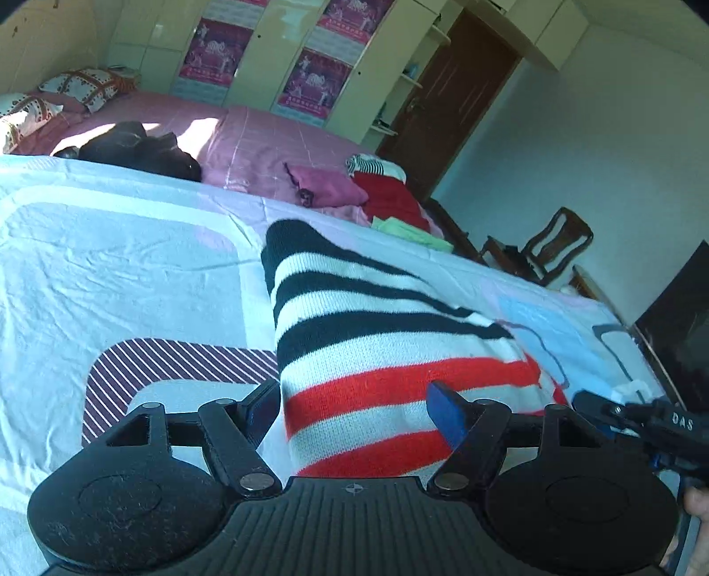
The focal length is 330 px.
distance from the pale blue bedsheet at pixel <111, 265> to point <157, 105>? Measure in meters. Tell me briefly.
It's about 1.580 m.
How much greater is the camera distance to the wooden chair at pixel <545, 247> than to the pink garment at pixel <327, 186>? Measure in meters. Tell me briefly.
The wooden chair at pixel <545, 247> is farther by 1.230 m.
What depth would a depth sensor at the camera report for the black garment at pixel <142, 150>? Measure in meters. Tell me briefly.
The camera is 0.569 m from the black garment at pixel <142, 150>.
